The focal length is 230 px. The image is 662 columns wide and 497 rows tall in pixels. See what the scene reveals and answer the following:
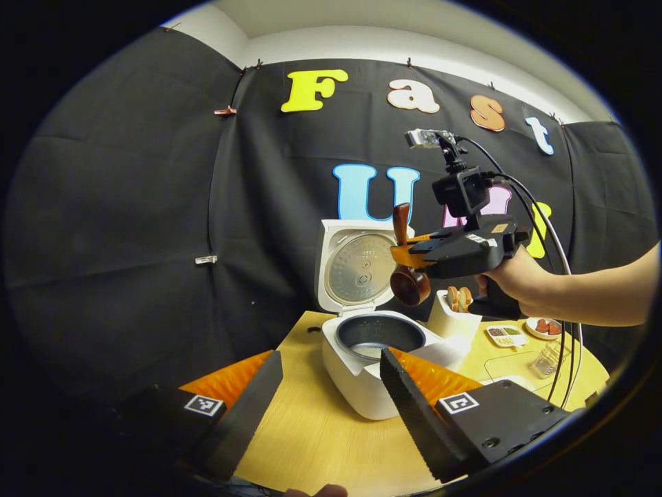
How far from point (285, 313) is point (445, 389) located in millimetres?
891

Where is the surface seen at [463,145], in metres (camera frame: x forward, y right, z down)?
(0.702, 0.553, -0.482)

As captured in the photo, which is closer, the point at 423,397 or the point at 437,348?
the point at 423,397

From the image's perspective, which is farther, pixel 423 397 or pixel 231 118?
pixel 231 118

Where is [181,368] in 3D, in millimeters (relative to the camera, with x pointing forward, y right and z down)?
(599, -586, 536)

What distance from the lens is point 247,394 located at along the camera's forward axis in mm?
80

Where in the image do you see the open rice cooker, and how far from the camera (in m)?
[372, 345], 0.539 m

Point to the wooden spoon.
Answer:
(405, 273)

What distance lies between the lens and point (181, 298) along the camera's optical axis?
66.1 centimetres

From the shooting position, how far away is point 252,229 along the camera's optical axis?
842mm

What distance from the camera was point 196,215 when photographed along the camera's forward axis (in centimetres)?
72.4

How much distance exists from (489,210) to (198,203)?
1.155 m

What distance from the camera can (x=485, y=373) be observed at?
38.7 centimetres

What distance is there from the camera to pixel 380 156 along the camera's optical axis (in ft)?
2.496

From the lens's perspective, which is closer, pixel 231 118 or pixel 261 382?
pixel 261 382

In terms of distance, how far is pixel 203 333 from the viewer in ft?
2.460

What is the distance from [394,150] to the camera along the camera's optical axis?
0.751m

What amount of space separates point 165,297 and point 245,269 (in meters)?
0.358

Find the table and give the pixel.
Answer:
[310,442]

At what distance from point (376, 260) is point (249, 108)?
912 millimetres
